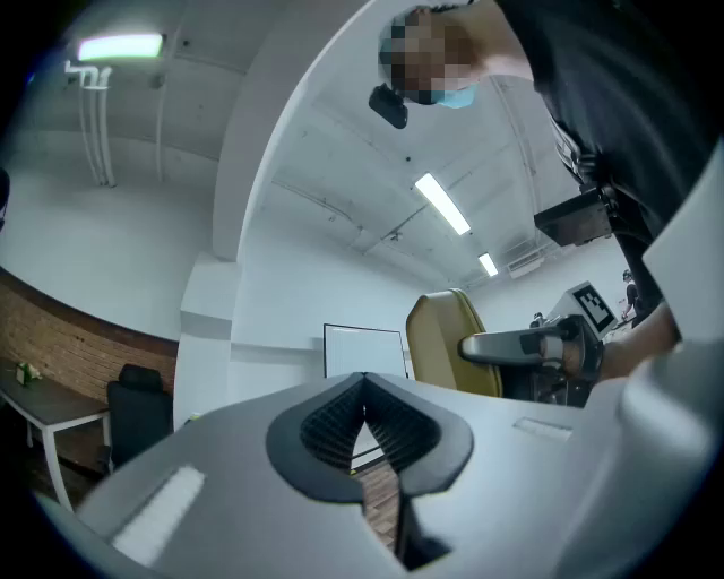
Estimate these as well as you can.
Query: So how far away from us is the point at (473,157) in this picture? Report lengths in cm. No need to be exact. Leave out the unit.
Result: 150
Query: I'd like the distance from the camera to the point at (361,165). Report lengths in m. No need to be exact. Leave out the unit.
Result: 1.69
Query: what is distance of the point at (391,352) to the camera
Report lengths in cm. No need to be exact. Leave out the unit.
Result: 210
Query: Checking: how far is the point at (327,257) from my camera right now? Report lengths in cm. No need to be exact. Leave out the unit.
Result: 221
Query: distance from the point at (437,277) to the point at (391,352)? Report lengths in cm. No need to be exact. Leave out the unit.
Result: 269
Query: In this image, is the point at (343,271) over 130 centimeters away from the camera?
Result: yep
